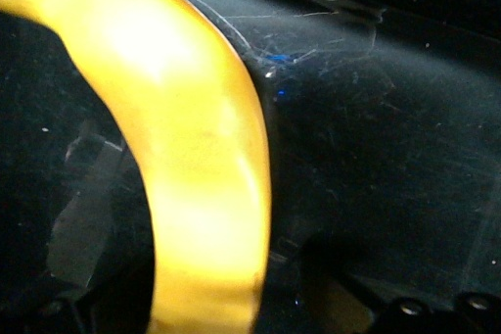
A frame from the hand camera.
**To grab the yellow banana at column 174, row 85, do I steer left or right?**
In the photo, the yellow banana is found to the left of the gripper.

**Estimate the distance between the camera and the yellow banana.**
The image puts the yellow banana at a depth of 0.099 metres.

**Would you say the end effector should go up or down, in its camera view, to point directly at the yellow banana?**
For the fingers to point right at the yellow banana, the wrist-cam view says move up.

